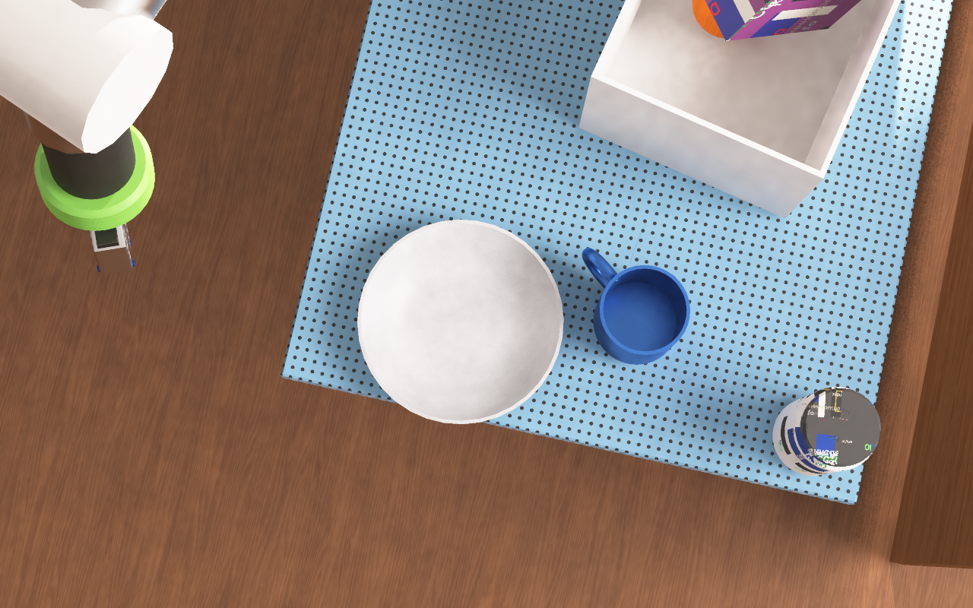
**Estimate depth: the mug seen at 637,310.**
1.50 m

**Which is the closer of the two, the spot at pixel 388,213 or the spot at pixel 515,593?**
the spot at pixel 388,213

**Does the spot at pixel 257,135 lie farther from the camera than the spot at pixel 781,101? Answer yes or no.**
yes

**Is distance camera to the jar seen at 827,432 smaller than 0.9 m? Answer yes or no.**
no

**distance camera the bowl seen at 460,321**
1.50 m

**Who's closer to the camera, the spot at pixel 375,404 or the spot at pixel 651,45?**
the spot at pixel 651,45

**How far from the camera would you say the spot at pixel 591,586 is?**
2.28 m

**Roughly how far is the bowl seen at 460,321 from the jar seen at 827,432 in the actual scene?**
0.34 m

